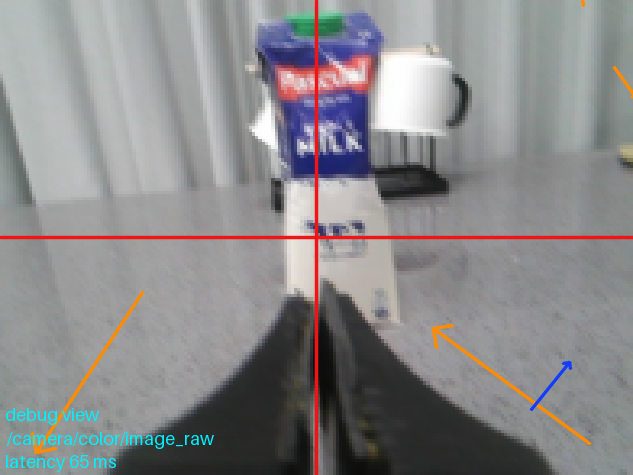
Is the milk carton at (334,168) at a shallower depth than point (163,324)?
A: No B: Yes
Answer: B: Yes
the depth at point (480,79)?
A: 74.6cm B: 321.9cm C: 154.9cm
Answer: A: 74.6cm
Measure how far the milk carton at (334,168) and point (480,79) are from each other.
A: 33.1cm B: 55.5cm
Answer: B: 55.5cm
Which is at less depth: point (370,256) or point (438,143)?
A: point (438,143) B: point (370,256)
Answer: B: point (370,256)
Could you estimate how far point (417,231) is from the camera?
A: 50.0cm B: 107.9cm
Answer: A: 50.0cm
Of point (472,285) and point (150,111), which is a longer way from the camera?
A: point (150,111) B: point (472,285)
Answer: A: point (150,111)
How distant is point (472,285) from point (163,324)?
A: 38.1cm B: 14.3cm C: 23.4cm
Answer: C: 23.4cm
